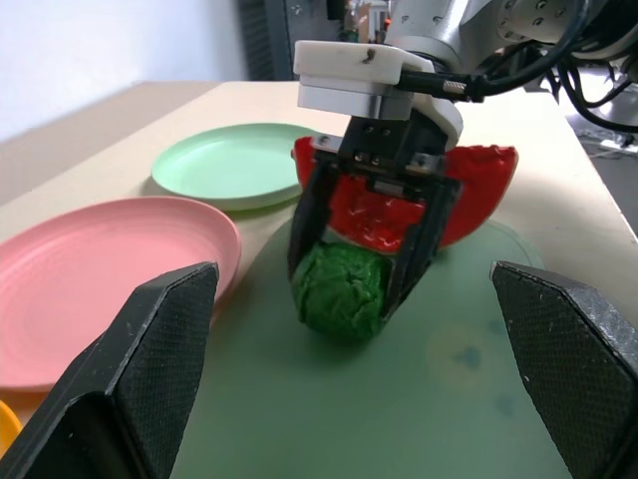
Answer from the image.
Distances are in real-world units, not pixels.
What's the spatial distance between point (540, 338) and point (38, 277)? 350 millimetres
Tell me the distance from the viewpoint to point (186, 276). 84 millimetres
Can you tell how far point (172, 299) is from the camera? 76 millimetres
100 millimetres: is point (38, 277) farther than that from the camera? yes
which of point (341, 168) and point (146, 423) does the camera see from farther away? point (341, 168)
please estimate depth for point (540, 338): 81 millimetres
